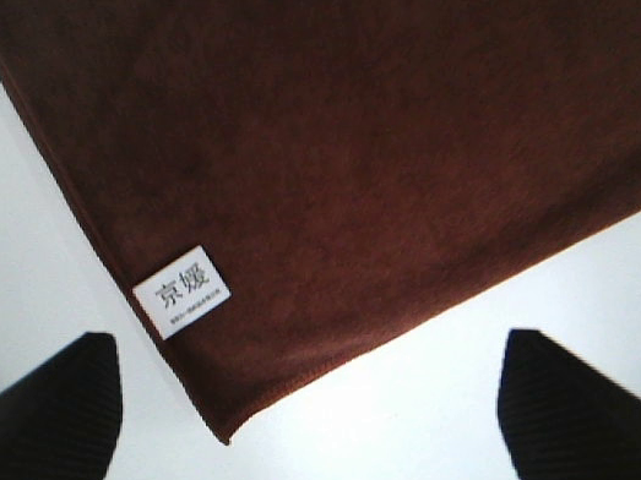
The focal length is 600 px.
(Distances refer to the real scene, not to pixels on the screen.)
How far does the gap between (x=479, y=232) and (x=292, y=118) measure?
10.5cm

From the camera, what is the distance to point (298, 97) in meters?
0.25

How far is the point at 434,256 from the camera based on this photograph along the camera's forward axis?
0.29 metres

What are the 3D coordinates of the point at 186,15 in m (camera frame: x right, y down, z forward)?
(-0.053, -0.089, 0.235)

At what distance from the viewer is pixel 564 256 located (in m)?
0.30

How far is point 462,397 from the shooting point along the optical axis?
319 mm

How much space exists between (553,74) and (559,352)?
0.649 ft

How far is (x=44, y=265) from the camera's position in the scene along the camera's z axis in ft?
0.85

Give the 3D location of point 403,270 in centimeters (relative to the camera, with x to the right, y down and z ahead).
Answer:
(4.0, 1.4, 28.9)

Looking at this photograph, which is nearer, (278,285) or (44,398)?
(44,398)

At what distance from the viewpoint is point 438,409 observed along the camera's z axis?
319 mm

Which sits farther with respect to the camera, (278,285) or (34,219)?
(278,285)

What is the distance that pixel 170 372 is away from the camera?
28.5 cm

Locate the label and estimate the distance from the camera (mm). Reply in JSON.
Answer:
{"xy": [180, 293], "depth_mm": 270}

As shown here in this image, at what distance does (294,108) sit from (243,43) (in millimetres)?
34

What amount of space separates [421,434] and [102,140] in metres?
0.21

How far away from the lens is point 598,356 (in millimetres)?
327

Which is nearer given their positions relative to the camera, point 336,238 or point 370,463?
point 336,238
